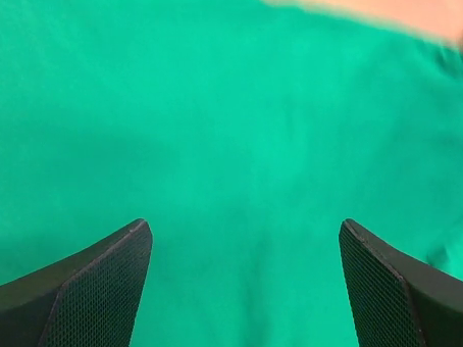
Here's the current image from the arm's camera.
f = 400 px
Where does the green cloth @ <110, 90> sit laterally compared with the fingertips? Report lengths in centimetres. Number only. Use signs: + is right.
-7.3
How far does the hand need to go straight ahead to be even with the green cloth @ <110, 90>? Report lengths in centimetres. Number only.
9.1
